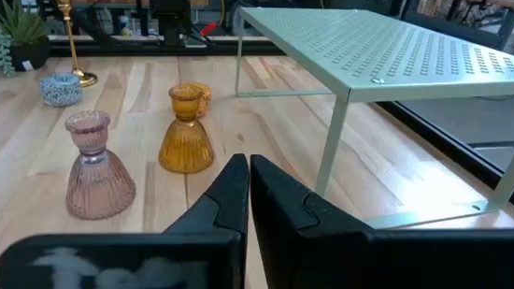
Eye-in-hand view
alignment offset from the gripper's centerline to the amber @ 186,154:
5.8 cm to the left / 10.8 cm down.
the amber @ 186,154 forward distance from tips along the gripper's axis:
22.7 cm.
